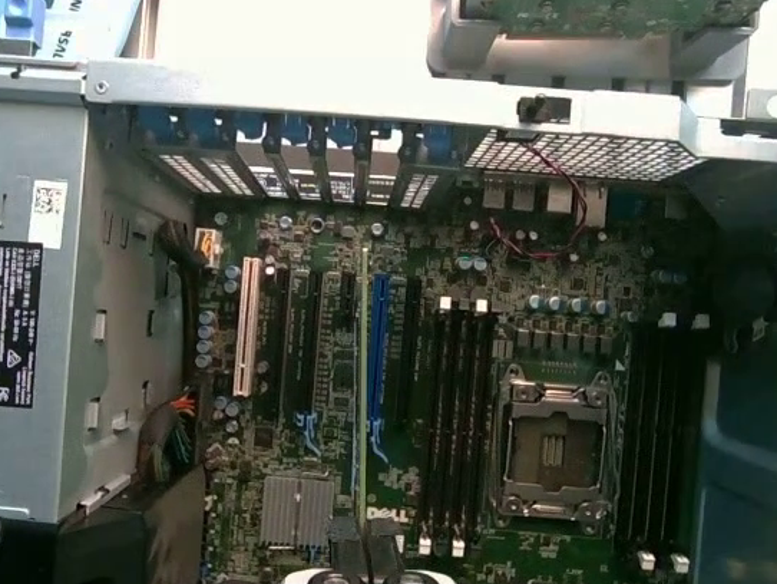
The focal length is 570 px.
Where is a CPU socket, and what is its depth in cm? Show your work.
Pixel: (552, 425)
Endpoints: (551, 519), (555, 385)
Size in the image = √((555 − 551)² + (519 − 385)²) = 134 px
Actual size ≈ 8.4 cm
Distance from the camera = focal length × actual size ÷ size in the image = 570 × 8.4 ÷ 134 = 35.7 cm
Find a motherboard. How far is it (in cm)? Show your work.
Pixel: (472, 370)
Endpoints: (193, 379), (697, 418)
Size in the image = √((697 − 193)² + (418 − 379)²) = 506 px
Actual size ≈ 31.9 cm
Distance from the camera = focal length × actual size ÷ size in the image = 570 × 31.9 ÷ 506 = 35.9 cm
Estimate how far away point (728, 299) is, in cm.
33.3
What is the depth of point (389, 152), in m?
0.253
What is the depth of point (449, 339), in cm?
35.6
